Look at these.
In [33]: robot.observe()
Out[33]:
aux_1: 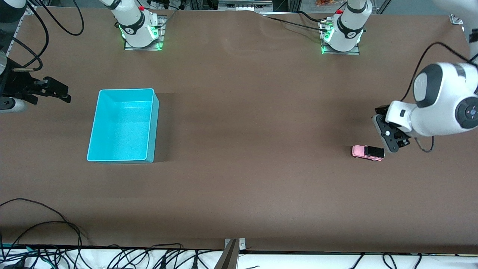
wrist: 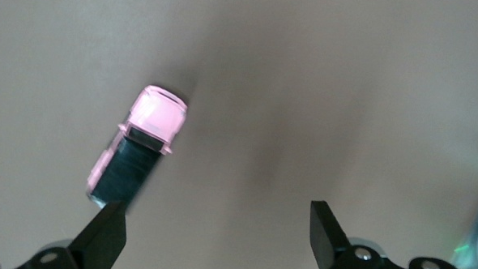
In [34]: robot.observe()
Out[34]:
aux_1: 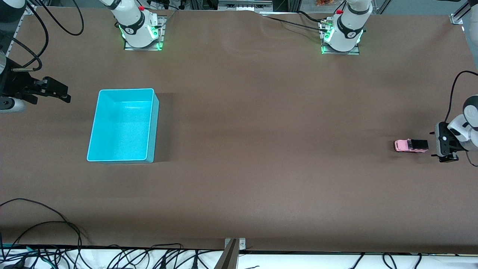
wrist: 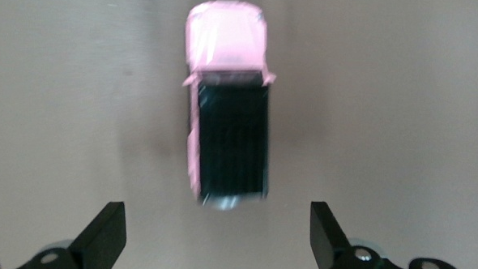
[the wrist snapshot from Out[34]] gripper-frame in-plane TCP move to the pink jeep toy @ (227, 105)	Right by 0 inches, up by 2 inches
